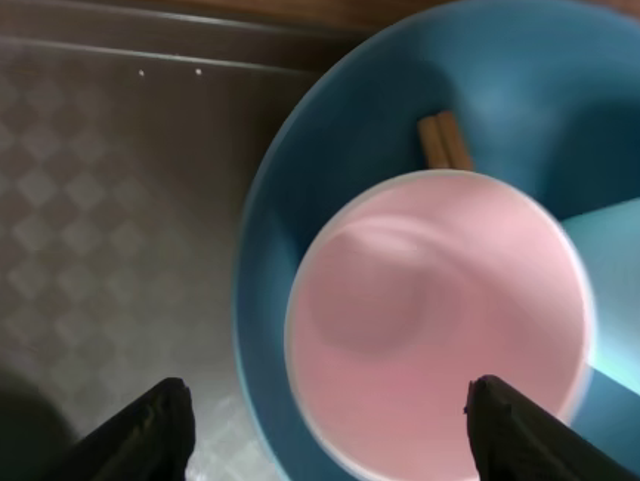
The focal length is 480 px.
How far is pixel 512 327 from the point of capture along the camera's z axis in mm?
143

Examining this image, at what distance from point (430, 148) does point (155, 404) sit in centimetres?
14.2

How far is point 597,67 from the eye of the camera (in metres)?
0.170

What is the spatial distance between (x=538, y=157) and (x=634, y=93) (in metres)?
0.042

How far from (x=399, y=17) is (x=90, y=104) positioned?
132 mm

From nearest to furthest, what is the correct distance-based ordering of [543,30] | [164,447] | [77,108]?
[164,447] → [543,30] → [77,108]

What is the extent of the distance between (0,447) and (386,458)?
0.503 feet

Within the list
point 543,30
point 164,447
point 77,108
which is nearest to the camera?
point 164,447

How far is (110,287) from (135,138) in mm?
59

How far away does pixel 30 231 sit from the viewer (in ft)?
0.605

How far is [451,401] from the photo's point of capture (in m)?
0.146

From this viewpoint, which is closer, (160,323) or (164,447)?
(164,447)

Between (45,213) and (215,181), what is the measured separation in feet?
0.216

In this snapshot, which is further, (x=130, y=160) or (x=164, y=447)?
(x=130, y=160)

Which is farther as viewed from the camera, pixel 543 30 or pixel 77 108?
pixel 77 108

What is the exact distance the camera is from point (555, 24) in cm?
16.3

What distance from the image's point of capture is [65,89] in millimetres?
186

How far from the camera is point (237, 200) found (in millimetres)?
193

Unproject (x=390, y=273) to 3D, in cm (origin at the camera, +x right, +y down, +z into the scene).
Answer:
(2.8, 1.3, 18.9)

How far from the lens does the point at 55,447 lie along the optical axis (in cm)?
18.5

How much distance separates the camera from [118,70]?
189mm

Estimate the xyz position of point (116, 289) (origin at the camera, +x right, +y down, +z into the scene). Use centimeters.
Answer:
(-7.9, 1.9, 18.8)

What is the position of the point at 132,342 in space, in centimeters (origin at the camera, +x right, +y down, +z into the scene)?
(-7.3, 4.0, 18.8)
